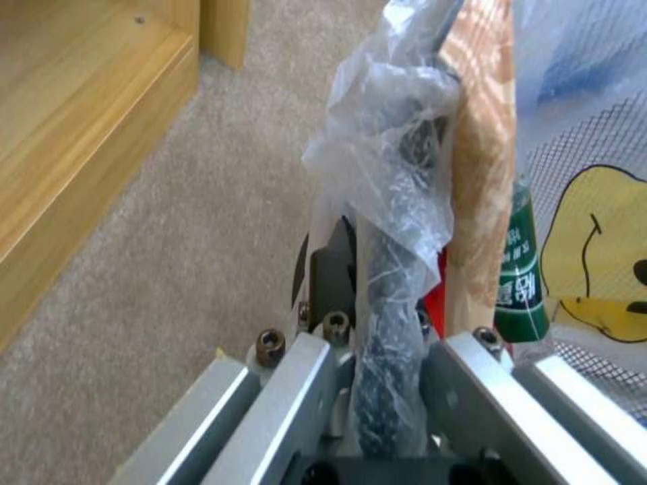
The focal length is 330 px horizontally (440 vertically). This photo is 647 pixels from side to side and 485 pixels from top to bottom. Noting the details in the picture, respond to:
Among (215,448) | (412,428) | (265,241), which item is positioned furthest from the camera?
(265,241)

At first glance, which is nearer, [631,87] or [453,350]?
[453,350]

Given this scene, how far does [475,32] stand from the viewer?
3.90 inches

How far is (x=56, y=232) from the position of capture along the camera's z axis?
15.05 inches

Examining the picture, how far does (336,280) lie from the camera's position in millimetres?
117

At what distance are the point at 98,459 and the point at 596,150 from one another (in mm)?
488

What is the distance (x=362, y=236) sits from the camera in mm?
110

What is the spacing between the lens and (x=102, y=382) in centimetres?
38.9

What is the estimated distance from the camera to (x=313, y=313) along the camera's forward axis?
0.369 ft

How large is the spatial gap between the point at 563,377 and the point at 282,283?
0.467m

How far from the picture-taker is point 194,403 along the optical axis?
7.7 cm

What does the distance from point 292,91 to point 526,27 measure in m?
0.634

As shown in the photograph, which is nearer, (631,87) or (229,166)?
(631,87)

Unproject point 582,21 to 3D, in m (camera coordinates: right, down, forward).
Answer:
(0.103, -0.067, 0.128)

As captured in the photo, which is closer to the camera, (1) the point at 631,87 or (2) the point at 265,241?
(1) the point at 631,87

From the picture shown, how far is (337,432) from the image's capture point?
0.098 m

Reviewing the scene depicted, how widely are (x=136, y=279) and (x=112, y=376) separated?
0.098m

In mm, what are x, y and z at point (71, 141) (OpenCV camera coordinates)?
(-302, -94, 391)

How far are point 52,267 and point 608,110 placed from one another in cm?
53.1

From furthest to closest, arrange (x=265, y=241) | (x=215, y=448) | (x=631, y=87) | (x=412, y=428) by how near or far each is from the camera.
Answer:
1. (x=265, y=241)
2. (x=631, y=87)
3. (x=412, y=428)
4. (x=215, y=448)

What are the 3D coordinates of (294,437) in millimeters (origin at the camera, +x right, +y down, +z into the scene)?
(-6, 33, 75)

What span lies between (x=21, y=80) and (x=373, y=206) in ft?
1.659

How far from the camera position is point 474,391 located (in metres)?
0.079
